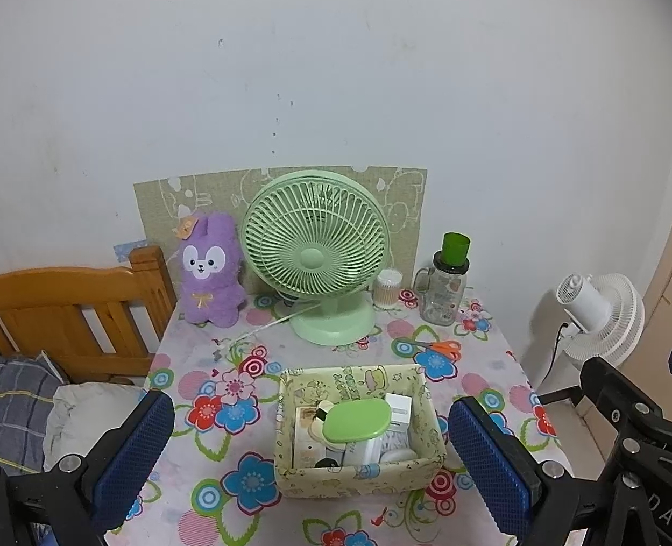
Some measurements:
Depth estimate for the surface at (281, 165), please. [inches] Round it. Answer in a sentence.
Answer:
The depth of the surface at (281, 165) is 24 inches.
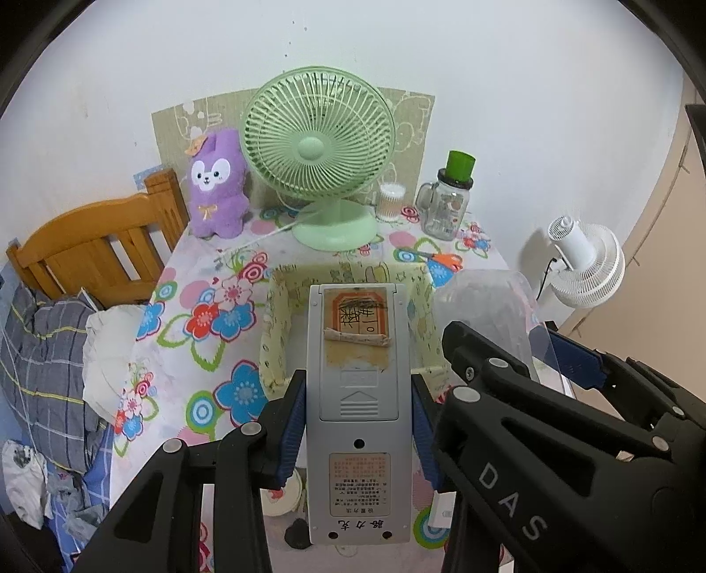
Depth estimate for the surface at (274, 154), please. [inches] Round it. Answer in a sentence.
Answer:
The depth of the surface at (274, 154) is 12 inches.
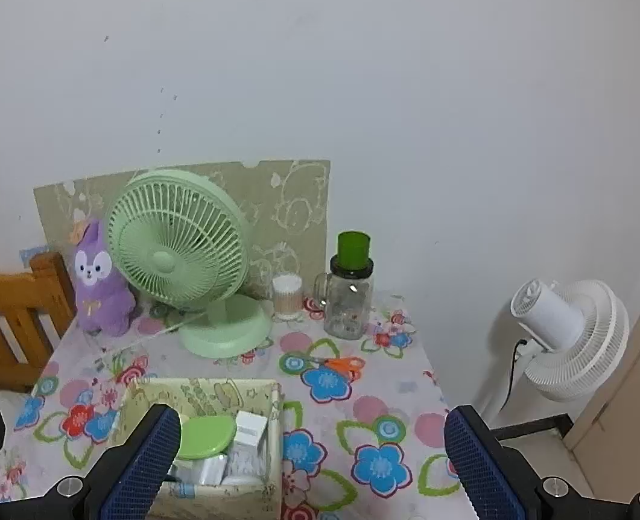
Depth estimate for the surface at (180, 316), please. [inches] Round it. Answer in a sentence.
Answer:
The depth of the surface at (180, 316) is 28 inches.
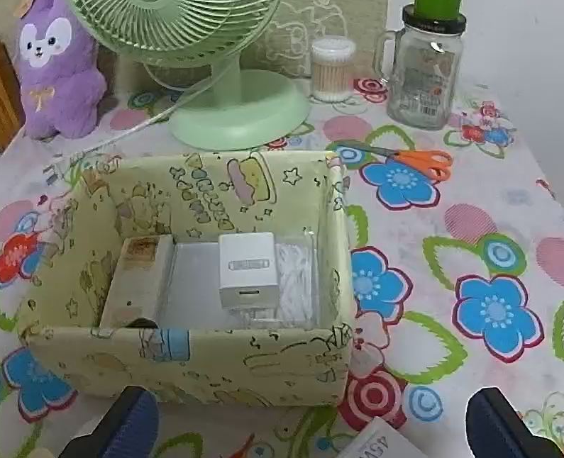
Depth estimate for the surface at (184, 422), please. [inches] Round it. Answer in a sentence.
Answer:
The depth of the surface at (184, 422) is 11 inches.
